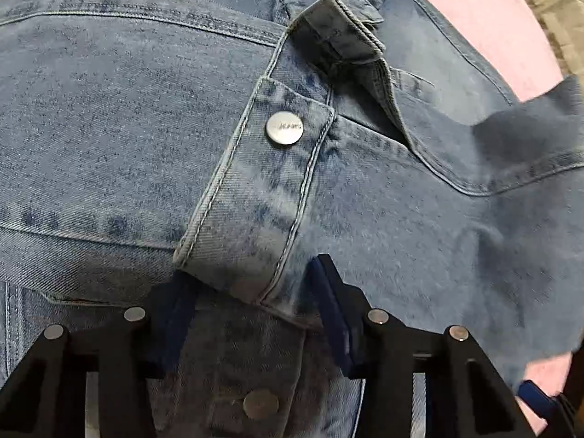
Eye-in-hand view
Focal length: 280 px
Tell me how far it is between the metal button at 283,126 and the blue denim garment at 91,149. In inches, please. Return JSON. -> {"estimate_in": 3.6}
Judging by the image, how wide do you think the metal button at 283,126 is (inches)? Return JSON. -> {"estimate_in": 0.7}
